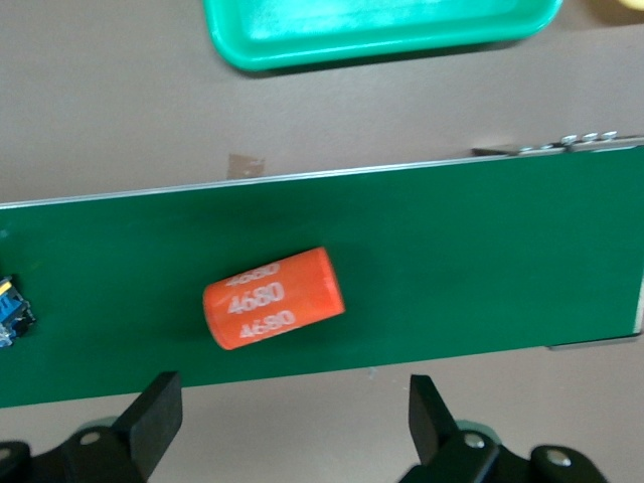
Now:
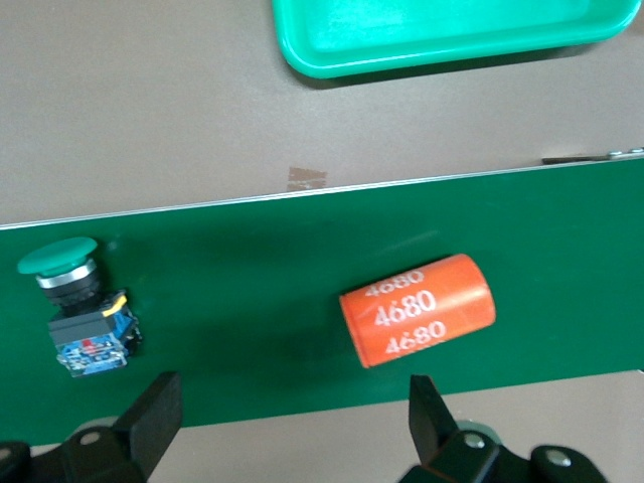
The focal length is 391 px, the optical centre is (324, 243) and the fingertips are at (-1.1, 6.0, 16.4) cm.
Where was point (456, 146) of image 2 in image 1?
[388, 136]
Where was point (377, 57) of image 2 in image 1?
[306, 50]
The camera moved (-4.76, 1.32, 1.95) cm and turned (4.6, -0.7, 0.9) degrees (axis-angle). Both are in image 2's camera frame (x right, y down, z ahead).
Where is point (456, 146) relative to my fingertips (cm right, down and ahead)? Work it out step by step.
Match in image 1: (388, 136)
Lens distortion: small
With the camera's turn undone = (388, 136) rotated by (-4.6, 0.7, -0.9) degrees = (390, 168)
Parallax in x = 390 - 456 = -66 px
Pixels from centre = 390 - 324 = 66 px
Depth = (focal length · move right - pixels from centre · move ahead) / parallax = (391 · (-4.76) - 66 · 1.95) / (-66) = (-1861.16 - 128.7) / (-66) = -1989.86 / (-66) = 30.1 cm
Right of the camera = (x - centre x) · depth / focal length = (456 - 324) · 30.1 / 391 = 10.2 cm
Down from the camera = (y - centre y) · depth / focal length = (146 - 243) · 30.1 / 391 = -7.5 cm
From the fingertips = (right, down, depth) - fingertips = (10.2, -7.5, 30.1) - (-1.1, 6.0, 16.4) = (11.3, -13.5, 13.7) cm
Would closing now pinch that exact spot? no
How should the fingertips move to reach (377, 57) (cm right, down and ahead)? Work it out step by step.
Match in image 1: (306, 50)
Lens distortion: small
With the camera's turn undone = (306, 50) rotated by (-4.6, 0.7, -0.9) degrees = (309, 88)
Parallax in x = 309 - 377 = -68 px
Pixels from centre = 309 - 324 = -15 px
Depth = (focal length · move right - pixels from centre · move ahead) / parallax = (391 · (-4.76) - (-15) · 1.95) / (-68) = (-1861.16 - (-29.25)) / (-68) = -1831.91 / (-68) = 26.9 cm
Right of the camera = (x - centre x) · depth / focal length = (377 - 324) · 26.9 / 391 = 3.6 cm
Down from the camera = (y - centre y) · depth / focal length = (57 - 243) · 26.9 / 391 = -12.8 cm
From the fingertips = (right, down, depth) - fingertips = (3.6, -12.8, 26.9) - (-1.1, 6.0, 16.4) = (4.7, -18.8, 10.5) cm
Would closing now pinch that exact spot? no
